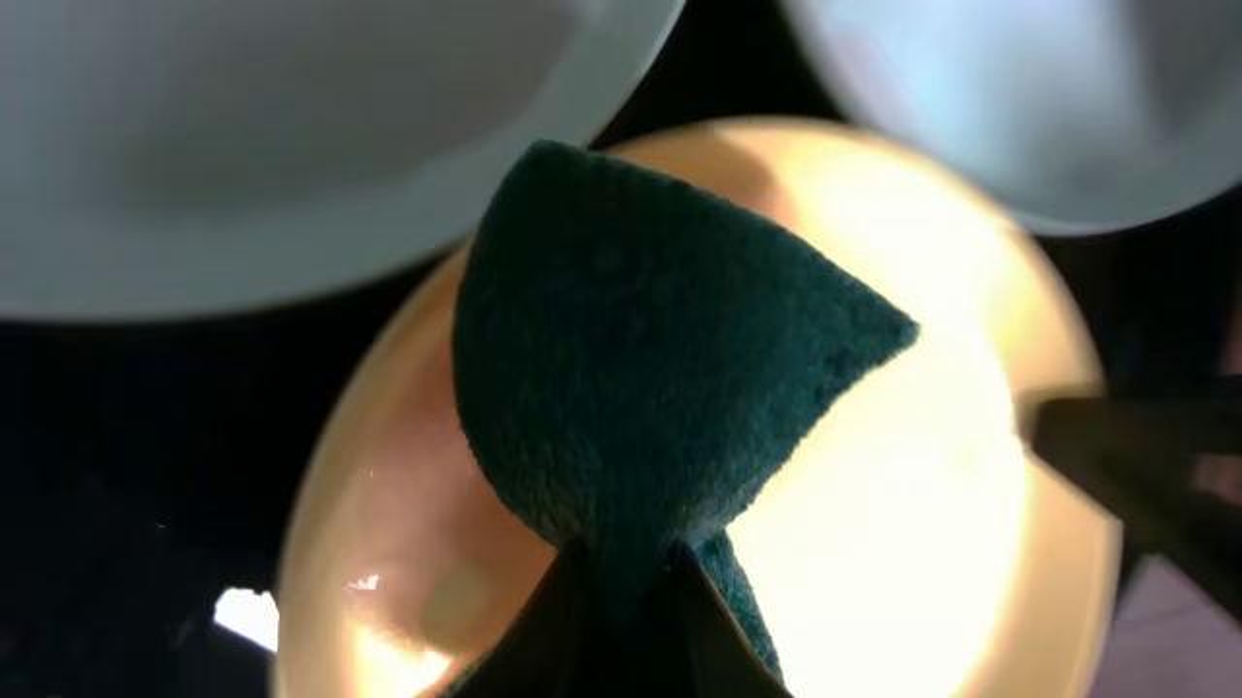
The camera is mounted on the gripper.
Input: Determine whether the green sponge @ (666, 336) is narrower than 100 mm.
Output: Yes
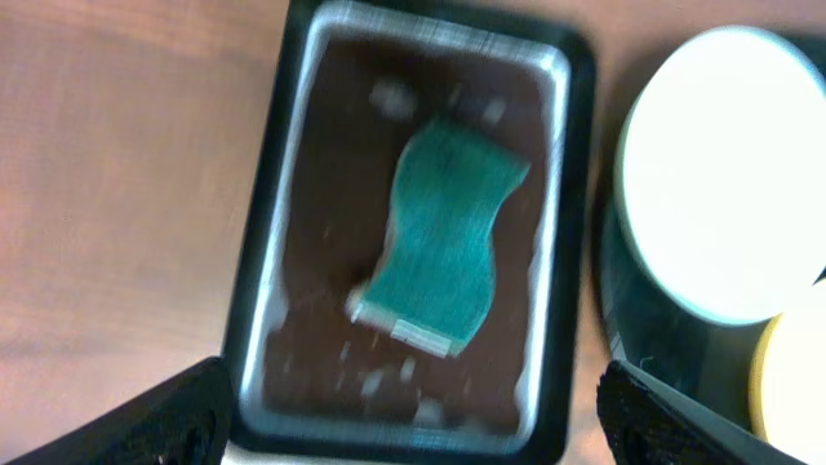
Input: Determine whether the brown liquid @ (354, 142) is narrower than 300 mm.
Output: Yes
